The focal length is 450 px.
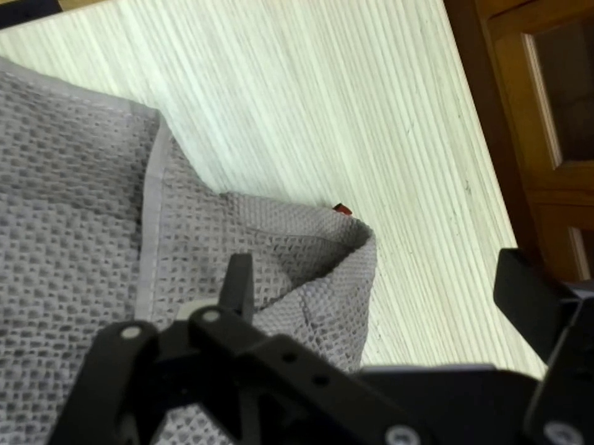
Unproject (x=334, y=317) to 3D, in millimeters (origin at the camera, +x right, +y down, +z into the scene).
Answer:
(20, 51, 244)

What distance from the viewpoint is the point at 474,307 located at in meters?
0.325

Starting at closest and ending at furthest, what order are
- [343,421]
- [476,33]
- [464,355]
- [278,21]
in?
[343,421], [278,21], [464,355], [476,33]

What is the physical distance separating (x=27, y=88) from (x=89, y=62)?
29mm

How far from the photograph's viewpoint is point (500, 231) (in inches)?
13.03

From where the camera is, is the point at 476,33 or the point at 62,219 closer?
the point at 62,219

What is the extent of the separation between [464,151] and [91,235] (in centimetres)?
24.0

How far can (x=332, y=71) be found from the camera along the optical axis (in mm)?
260

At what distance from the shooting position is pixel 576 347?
93 millimetres

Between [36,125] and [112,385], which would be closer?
[112,385]

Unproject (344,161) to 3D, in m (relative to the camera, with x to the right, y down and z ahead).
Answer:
(0.028, -0.037, 0.268)

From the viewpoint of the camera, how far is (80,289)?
7.75 inches

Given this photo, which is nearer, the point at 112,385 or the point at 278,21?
the point at 112,385

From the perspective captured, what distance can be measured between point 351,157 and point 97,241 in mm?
148

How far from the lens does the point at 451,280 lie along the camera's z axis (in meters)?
0.314

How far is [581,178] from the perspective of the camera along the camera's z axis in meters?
1.070

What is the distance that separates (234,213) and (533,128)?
3.607ft

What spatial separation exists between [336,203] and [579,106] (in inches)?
39.91

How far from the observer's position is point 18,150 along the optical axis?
19.3 centimetres

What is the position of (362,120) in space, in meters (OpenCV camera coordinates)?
(0.040, -0.061, 0.272)

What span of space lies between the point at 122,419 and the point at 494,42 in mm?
1247

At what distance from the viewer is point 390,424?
0.072 meters

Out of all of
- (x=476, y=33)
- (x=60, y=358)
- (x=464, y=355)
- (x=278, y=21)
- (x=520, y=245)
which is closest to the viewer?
(x=60, y=358)
